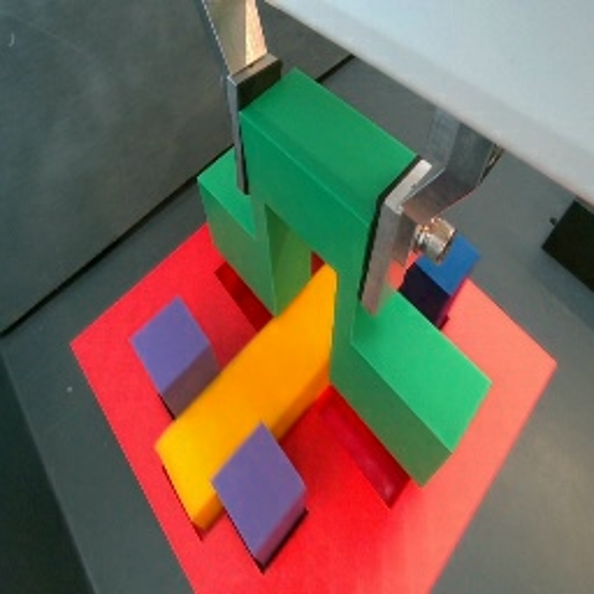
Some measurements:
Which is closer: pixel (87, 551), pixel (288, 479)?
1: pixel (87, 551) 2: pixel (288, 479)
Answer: 2: pixel (288, 479)
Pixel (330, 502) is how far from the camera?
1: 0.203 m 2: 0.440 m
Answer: 1: 0.203 m
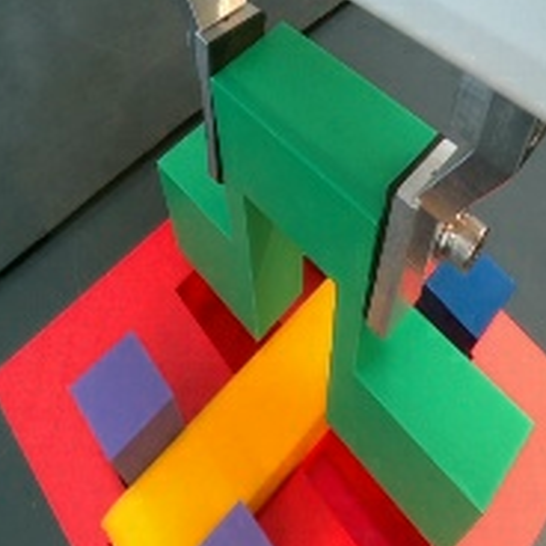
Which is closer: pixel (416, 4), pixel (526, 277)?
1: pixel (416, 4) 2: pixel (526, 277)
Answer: 1: pixel (416, 4)
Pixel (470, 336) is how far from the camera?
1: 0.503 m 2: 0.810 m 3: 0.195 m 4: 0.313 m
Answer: 3: 0.195 m
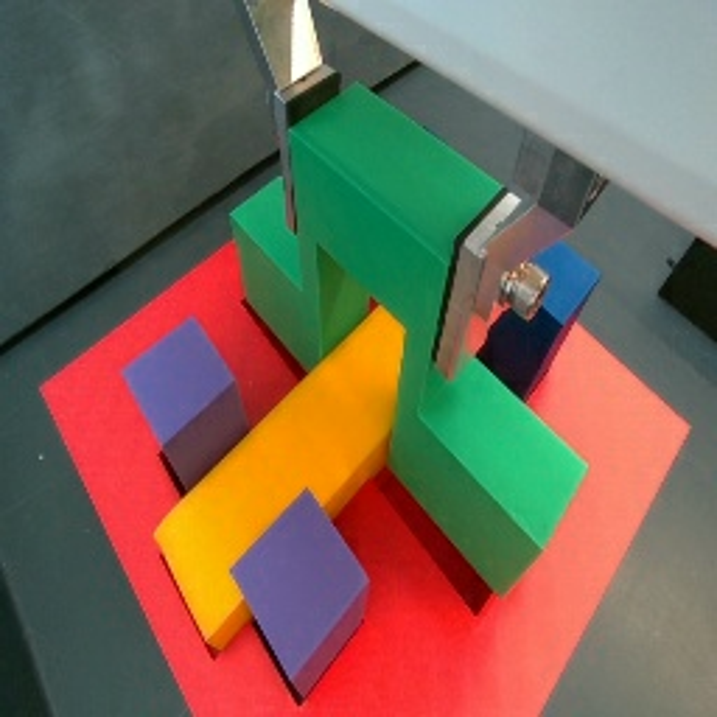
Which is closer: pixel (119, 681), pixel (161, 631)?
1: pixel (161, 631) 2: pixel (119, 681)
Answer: 1: pixel (161, 631)
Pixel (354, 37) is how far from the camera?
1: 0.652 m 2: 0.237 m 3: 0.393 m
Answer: 3: 0.393 m
